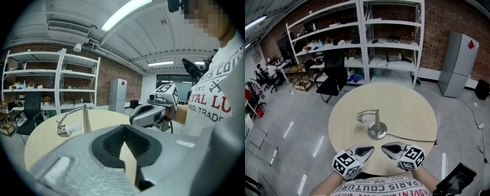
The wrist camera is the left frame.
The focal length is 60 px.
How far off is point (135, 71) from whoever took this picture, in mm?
3549 millimeters.
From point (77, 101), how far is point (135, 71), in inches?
138.8 inches.
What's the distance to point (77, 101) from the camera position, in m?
1.489 meters.
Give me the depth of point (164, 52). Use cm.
161.6 centimeters.
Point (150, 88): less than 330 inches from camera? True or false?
True.
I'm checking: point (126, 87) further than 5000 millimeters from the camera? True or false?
False.
